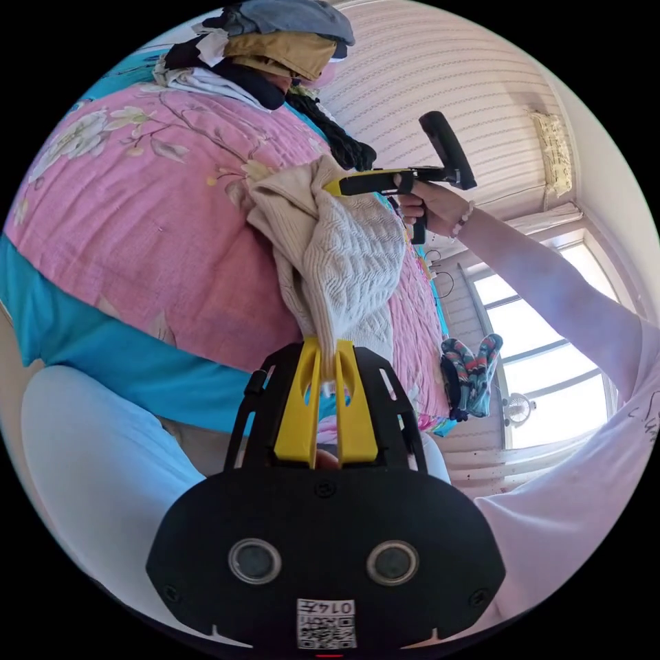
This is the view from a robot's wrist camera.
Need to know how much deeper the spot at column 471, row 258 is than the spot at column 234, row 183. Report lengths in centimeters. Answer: 173.4 cm.
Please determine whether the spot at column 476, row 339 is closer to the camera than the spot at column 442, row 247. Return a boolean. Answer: True
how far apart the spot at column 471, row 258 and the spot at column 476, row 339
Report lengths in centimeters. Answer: 107.6 cm.
